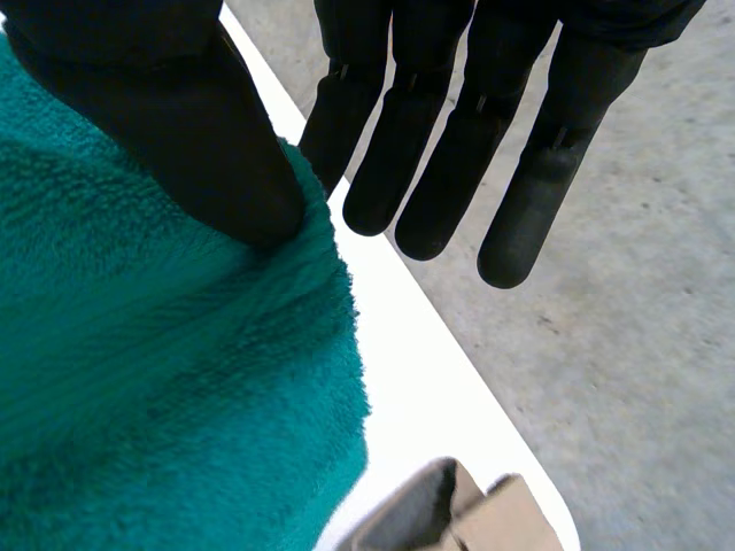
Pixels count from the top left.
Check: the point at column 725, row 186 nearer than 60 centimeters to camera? yes
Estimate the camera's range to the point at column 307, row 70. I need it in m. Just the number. 0.615
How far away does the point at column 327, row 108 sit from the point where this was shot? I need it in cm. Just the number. 12.7
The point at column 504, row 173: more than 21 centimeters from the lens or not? yes
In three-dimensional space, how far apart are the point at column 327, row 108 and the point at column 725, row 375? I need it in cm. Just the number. 53.8
